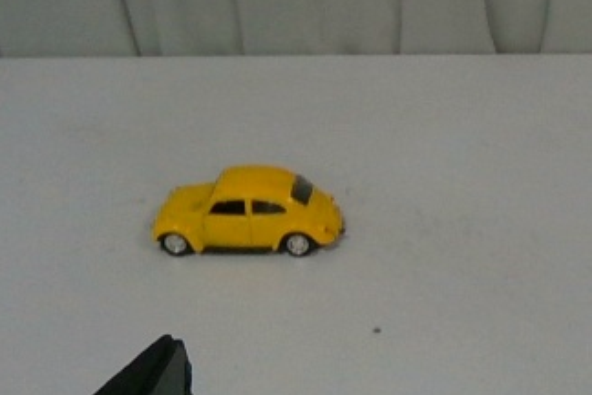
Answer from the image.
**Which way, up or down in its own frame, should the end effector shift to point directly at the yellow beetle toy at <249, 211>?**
down

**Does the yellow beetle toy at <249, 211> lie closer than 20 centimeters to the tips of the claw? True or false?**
false

